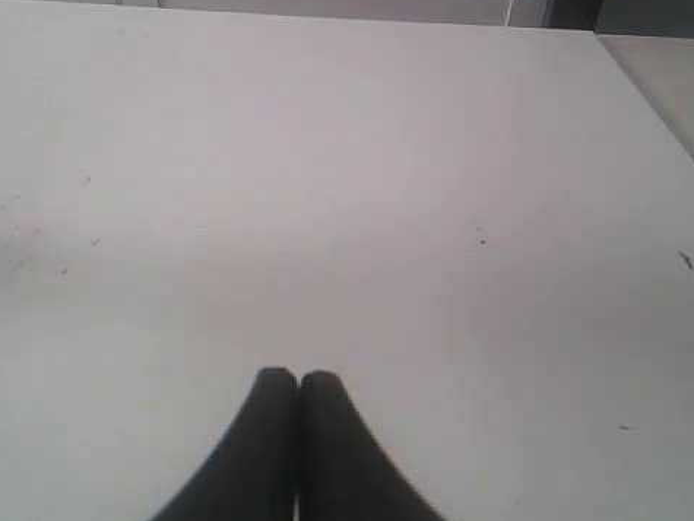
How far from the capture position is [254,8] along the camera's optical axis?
0.58 m

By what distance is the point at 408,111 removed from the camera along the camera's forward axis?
1.325ft

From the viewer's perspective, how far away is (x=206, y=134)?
0.37 meters

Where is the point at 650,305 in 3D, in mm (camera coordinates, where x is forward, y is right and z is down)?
(288, 116, 17)

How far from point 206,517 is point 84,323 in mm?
200

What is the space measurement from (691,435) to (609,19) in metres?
0.48

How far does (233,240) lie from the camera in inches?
11.82

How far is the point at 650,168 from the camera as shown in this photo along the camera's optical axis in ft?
1.22

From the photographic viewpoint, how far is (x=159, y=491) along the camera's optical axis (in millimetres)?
208

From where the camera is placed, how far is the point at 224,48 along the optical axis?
18.05 inches

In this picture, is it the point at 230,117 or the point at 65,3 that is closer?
the point at 230,117

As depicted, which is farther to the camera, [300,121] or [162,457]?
[300,121]

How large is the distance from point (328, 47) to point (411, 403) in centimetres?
29.9

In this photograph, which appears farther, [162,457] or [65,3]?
[65,3]

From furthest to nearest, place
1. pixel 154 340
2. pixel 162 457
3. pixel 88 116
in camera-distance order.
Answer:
pixel 88 116
pixel 154 340
pixel 162 457

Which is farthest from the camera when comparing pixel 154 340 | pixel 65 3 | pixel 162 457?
pixel 65 3

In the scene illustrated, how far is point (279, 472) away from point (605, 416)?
7.19 inches

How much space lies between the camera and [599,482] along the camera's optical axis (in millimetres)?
223

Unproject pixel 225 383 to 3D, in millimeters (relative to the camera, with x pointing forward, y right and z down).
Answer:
(240, -41, 41)

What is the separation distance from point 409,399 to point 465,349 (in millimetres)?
32

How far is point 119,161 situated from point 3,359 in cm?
13.1

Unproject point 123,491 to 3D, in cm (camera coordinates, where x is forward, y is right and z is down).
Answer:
(20.7, -6.4, 6.6)

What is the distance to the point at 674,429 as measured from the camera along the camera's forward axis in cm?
24.2
